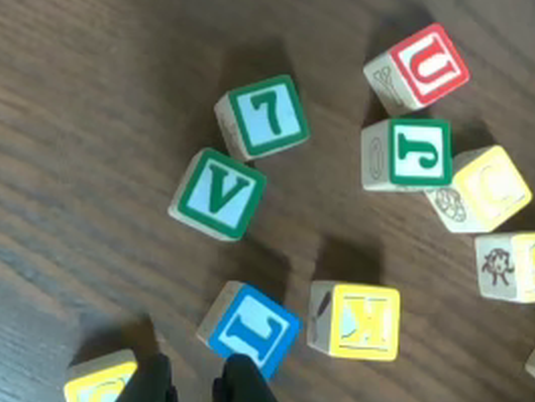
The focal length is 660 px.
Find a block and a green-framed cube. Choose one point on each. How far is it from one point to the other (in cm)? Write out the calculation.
Block: at (251, 328), depth ~ 26.9 cm
Green-framed cube: at (219, 190), depth ~ 27.3 cm
Offset in the image plane ~ 5.7 cm
Depth offset = 27.3 - 26.9 = 0.4 cm
Total distance = sqrt(offset in the image plane**2 + depth offset**2) = sqrt(5.7**2 + 0.4**2) = 5.7 cm
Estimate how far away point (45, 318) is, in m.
0.285
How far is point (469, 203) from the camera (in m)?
0.291
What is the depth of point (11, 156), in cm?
29.1
